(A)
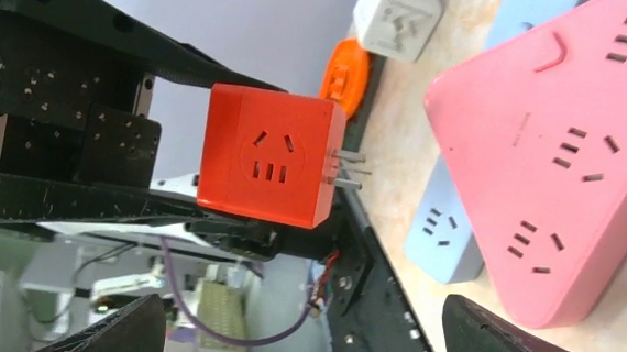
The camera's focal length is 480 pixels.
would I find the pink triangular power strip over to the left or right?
Right
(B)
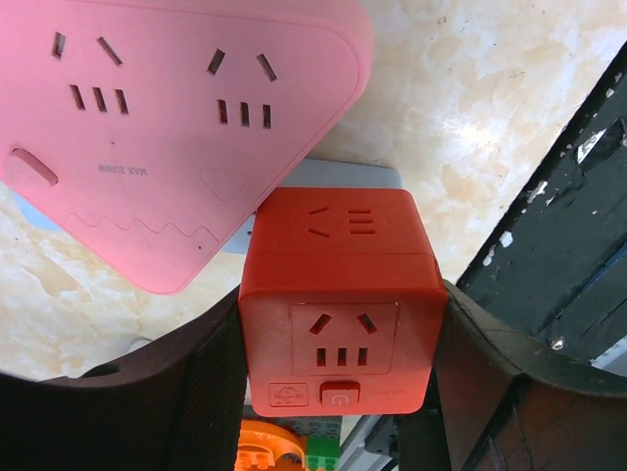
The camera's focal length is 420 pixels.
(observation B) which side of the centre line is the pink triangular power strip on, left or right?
Left
